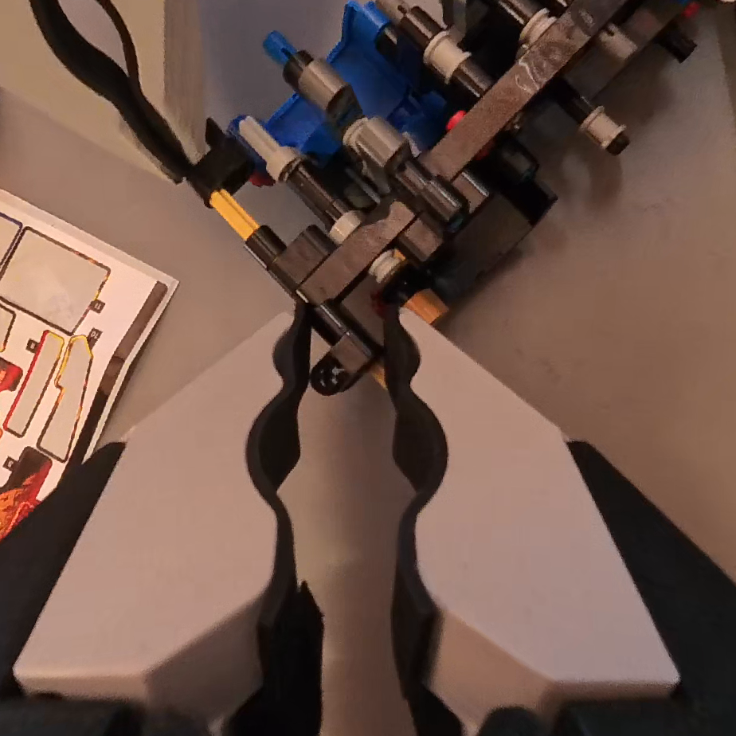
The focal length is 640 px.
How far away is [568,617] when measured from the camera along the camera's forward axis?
0.227 feet

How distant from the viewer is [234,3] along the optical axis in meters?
0.198

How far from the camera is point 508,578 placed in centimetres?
7.3

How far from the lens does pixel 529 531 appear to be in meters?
0.080

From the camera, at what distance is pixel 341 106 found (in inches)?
5.28

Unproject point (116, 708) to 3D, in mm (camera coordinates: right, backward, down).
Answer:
(-24, -60, 33)

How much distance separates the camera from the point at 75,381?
0.192 metres

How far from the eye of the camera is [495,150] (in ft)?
0.475

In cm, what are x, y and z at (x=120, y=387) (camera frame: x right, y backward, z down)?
(-7.5, -19.0, 0.6)

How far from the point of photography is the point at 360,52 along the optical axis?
0.161 meters

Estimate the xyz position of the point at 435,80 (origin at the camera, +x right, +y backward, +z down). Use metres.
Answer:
(0.015, -0.143, -0.063)

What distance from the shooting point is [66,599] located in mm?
69
